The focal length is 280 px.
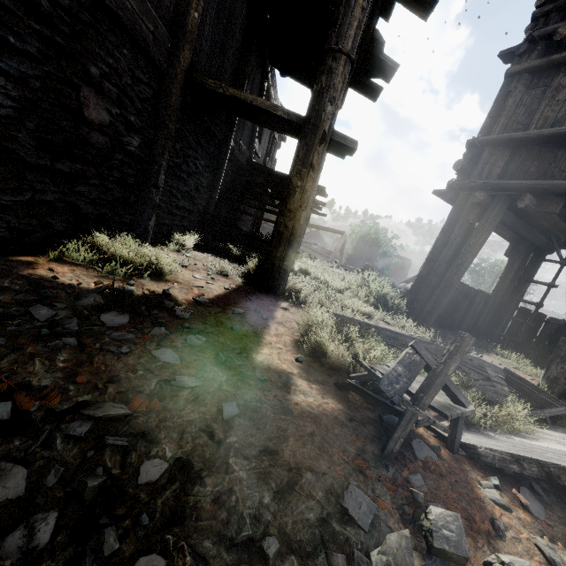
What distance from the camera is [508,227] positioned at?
696 centimetres

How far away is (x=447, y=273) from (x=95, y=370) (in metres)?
5.88

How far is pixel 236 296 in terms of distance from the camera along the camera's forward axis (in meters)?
3.45

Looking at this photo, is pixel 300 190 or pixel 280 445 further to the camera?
pixel 300 190

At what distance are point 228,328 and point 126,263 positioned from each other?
1.43 m

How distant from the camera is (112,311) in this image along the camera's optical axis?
1.97 m

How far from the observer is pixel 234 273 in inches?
177

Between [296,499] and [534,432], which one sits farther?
[534,432]

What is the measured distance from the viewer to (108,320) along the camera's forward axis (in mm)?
1870

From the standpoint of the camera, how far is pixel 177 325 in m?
2.14

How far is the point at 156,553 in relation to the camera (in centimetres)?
89

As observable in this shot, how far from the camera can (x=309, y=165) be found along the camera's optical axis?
12.7 feet

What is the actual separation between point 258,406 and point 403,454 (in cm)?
86

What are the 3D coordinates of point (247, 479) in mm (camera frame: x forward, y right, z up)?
(1182, -150, -822)

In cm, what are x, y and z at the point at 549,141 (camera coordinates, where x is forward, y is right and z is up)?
(465, 438, 232)

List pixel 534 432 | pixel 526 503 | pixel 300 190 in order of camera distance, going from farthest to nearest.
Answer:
pixel 300 190
pixel 534 432
pixel 526 503

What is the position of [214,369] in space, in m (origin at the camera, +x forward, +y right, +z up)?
(1.77, -0.43, -0.54)

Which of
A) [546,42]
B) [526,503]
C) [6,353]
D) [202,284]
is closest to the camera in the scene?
[6,353]

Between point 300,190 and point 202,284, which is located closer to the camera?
point 202,284

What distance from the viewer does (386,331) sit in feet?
9.66

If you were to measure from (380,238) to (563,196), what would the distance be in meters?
36.1

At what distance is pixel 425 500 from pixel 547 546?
566 mm

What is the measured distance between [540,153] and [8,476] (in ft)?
23.4
